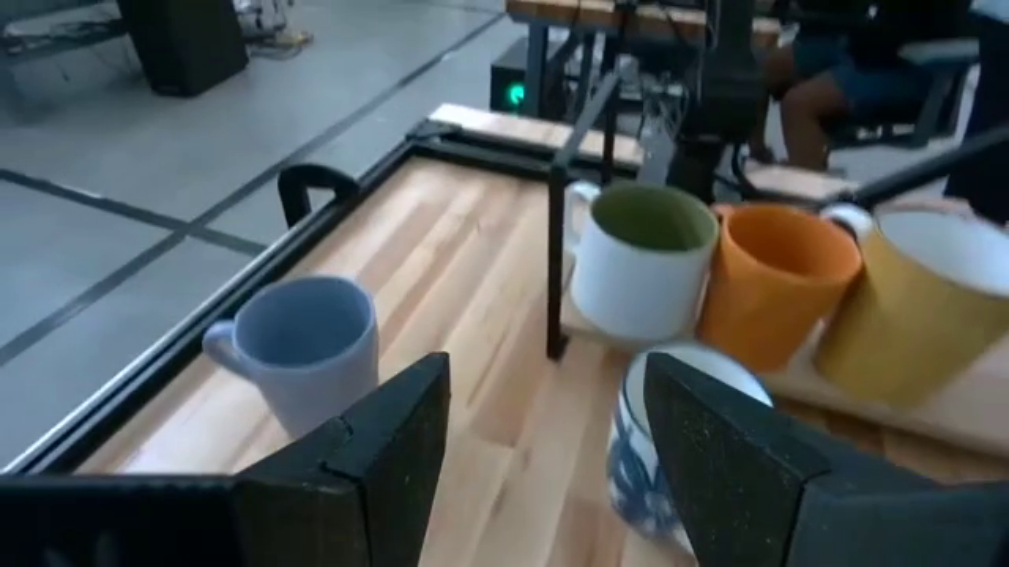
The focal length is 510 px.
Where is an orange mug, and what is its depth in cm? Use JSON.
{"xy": [790, 257], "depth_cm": 37.6}
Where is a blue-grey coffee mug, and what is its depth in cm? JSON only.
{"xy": [295, 344], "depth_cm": 36.3}
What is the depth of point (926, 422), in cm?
35.5
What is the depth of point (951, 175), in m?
0.493
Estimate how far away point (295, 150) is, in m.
2.647
